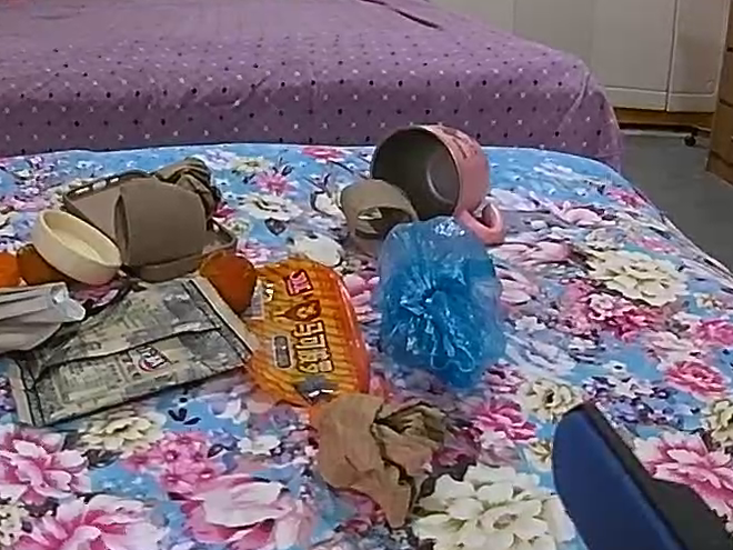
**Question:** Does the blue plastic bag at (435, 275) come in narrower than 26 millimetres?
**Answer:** No.

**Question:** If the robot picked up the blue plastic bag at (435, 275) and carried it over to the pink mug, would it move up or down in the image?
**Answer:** up

